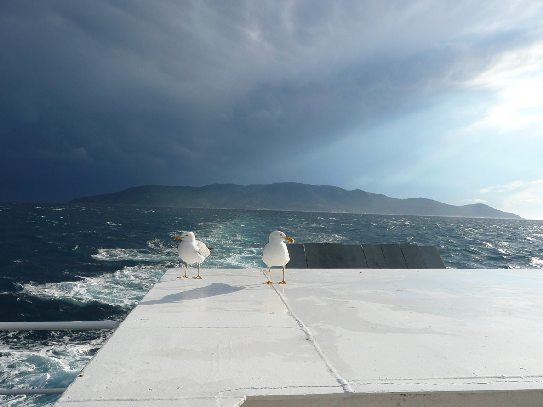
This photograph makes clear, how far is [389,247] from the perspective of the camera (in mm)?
8039

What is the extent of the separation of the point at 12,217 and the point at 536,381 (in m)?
64.2

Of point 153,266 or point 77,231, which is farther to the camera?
point 77,231

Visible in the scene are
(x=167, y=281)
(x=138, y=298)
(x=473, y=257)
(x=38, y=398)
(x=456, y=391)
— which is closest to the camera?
(x=456, y=391)

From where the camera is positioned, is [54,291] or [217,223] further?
[217,223]

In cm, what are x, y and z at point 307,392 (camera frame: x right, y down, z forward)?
(20, 103, 165)

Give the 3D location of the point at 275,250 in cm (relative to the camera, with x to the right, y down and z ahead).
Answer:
(5, 64, 420)

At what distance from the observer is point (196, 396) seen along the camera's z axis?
1.62 m

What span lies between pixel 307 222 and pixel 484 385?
61.5 m

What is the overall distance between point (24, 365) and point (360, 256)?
8169 mm

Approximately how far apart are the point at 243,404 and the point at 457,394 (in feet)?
4.01

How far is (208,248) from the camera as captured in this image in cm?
515

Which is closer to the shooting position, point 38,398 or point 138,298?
point 38,398

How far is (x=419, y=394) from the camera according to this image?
1715 millimetres

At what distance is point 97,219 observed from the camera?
51625mm

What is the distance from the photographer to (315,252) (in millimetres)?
7805

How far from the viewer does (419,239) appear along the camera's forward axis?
39.3 m

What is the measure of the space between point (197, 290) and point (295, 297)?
1294 millimetres

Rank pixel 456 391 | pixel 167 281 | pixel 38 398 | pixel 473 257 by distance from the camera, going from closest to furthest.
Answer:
pixel 456 391, pixel 167 281, pixel 38 398, pixel 473 257

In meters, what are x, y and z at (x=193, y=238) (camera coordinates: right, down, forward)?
(-1.19, 0.54, 4.67)

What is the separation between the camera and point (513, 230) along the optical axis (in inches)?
2825

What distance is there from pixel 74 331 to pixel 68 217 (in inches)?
2057

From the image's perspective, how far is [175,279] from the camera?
4527 mm
